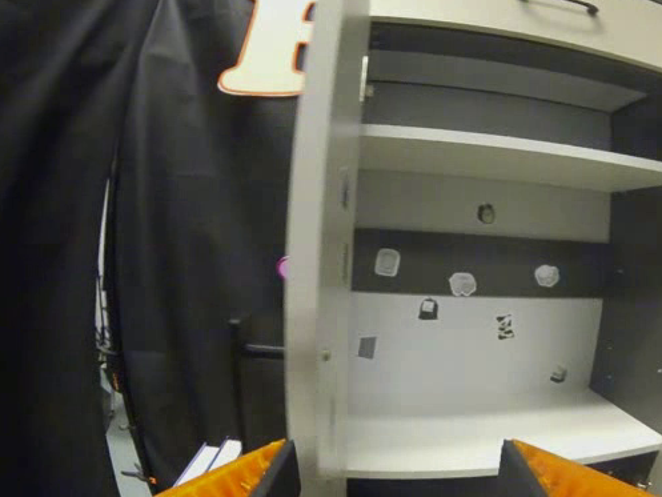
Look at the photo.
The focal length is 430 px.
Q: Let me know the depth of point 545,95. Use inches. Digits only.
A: 24.4
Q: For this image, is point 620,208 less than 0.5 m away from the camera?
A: No
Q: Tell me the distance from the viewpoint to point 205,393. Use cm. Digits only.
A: 79.6
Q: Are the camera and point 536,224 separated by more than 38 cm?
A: Yes
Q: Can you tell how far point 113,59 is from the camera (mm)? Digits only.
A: 654
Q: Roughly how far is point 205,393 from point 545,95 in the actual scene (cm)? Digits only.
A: 90.4
